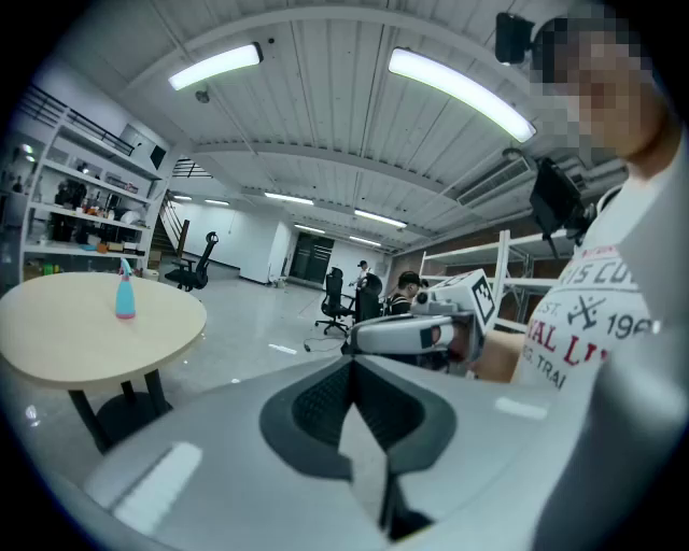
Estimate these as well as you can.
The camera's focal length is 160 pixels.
### Work out how far pixel <438, 215> is from the camera's viewpoint.
[1] 3.3 m
[2] 1.7 m
[1] 3.3 m

### Relative to the camera, is pixel <420, 337> nearer than pixel <285, 147>?
[1] Yes
[2] No
[1] Yes

### Is pixel <245, 173> less than 1.8 m out from the lens?
[1] Yes
[2] No
[2] No

### Next, the distance between pixel <438, 215> and pixel <367, 348>.
[1] 2.5 m
[2] 1.6 m
[3] 4.0 m
[3] 4.0 m

### Distance of pixel <369, 213> from the lens?
[1] 1.8 m
[2] 3.4 m
[2] 3.4 m

